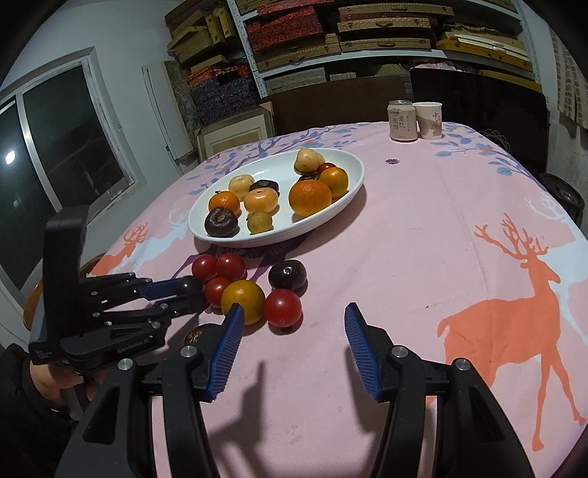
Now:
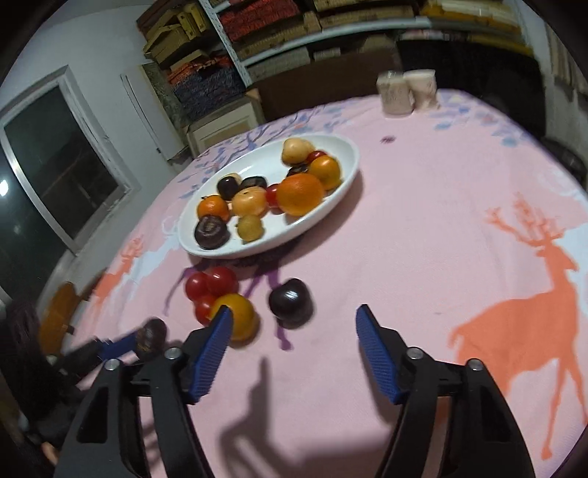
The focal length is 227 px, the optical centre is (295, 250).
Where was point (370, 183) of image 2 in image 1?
[373, 196]
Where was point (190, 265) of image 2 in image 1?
[196, 253]
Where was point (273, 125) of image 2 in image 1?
[284, 138]
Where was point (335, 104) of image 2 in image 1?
[345, 125]
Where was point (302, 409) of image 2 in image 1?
[298, 386]
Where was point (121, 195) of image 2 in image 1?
[125, 187]
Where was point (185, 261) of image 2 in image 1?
[192, 249]
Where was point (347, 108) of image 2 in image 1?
[357, 130]
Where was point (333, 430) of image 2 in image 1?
[327, 407]
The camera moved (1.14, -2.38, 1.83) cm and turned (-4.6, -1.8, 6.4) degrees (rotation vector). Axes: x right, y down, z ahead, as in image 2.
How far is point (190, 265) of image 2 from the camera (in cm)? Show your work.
Match in image 1: (196, 253)
Lens distortion: too large to triangulate
Depth by eye: about 27.0 cm
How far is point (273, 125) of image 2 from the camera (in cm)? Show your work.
Match in image 1: (284, 138)
Lens distortion: too large to triangulate
Depth by eye: about 57.7 cm
